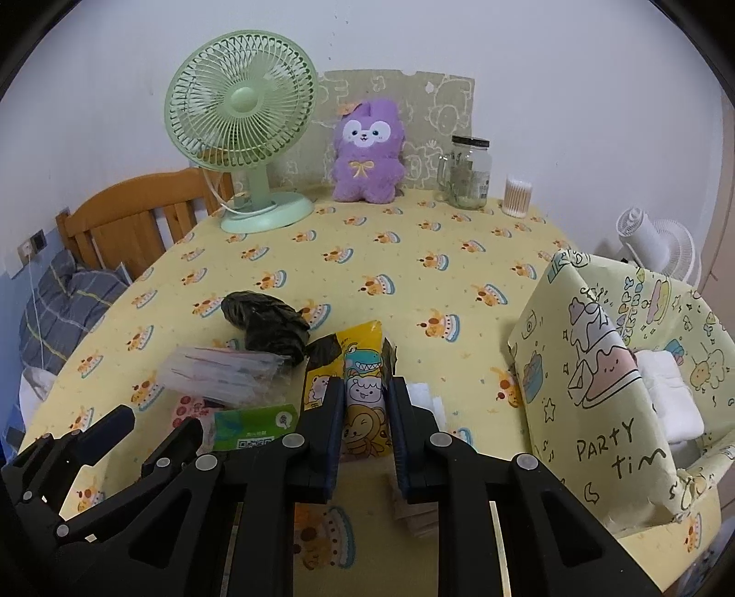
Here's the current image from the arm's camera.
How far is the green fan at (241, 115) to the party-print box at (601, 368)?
414 mm
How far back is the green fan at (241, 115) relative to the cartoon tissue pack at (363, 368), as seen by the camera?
140 mm
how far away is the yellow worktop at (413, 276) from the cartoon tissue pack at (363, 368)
195 mm
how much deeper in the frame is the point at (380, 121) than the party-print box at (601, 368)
353 mm
